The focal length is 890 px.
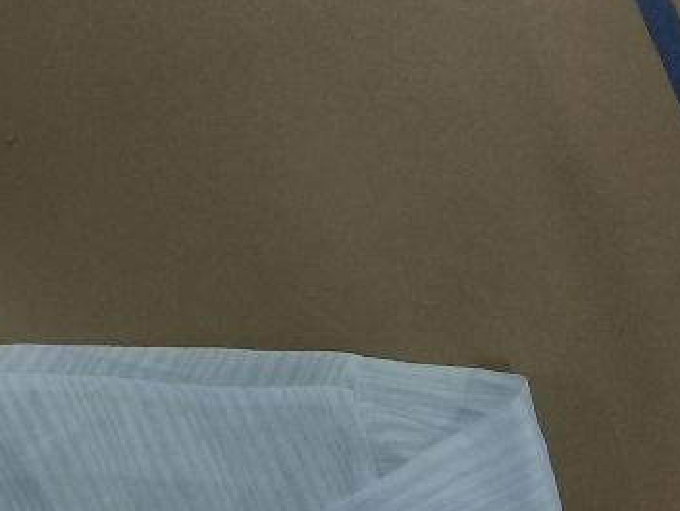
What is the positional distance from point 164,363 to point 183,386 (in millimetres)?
10

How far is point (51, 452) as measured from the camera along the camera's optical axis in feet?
0.97

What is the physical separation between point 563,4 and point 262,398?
0.521 feet

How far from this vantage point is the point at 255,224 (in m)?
0.29

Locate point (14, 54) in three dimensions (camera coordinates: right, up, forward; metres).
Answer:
(-0.116, 0.071, 0.306)

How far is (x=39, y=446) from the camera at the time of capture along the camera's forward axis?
295 millimetres

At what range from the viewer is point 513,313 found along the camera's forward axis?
28.6 cm

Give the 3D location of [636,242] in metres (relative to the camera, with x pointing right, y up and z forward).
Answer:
(0.091, 0.004, 0.283)

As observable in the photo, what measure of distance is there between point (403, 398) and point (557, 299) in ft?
0.19

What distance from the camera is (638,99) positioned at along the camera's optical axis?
285mm

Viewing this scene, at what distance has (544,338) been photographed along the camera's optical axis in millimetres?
284

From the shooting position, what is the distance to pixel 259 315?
0.962 feet

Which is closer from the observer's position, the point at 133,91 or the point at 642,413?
the point at 642,413

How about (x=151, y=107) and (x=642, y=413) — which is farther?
(x=151, y=107)

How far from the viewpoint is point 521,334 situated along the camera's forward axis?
11.22 inches

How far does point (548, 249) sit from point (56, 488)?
179mm

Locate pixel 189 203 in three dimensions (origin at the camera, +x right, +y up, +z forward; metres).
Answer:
(-0.051, 0.018, 0.297)

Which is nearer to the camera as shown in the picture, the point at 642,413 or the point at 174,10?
the point at 642,413

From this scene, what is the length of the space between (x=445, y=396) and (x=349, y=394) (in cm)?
3.0

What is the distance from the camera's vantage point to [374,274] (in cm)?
29.0

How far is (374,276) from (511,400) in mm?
56
